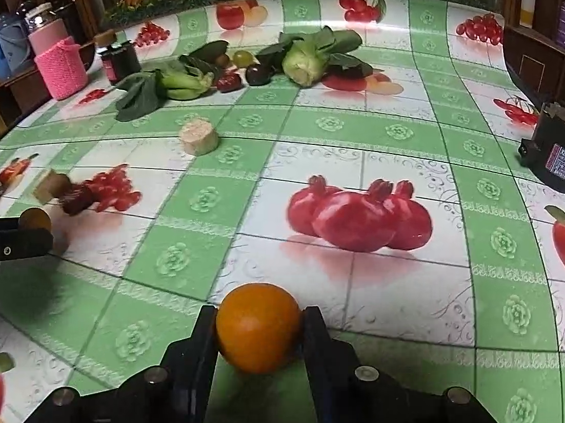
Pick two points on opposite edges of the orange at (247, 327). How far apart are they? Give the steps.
Physical size ≈ 2.8 cm
Endpoints: (216, 326), (300, 329)
Size in pixels = √((300 - 216)² + (329 - 326)²) = 84 px
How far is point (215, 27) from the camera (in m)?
0.46
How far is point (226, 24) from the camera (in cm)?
44.8
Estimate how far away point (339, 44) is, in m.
0.31
